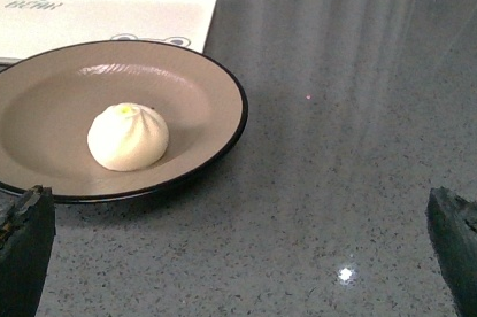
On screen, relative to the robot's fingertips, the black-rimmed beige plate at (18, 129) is higher.
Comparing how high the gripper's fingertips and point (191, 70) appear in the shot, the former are lower.
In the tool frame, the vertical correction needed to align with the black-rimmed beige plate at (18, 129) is 135 mm down.
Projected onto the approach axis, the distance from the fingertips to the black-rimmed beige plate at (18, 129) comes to 228 mm.
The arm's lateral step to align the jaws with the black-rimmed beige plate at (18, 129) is 150 mm to the left.
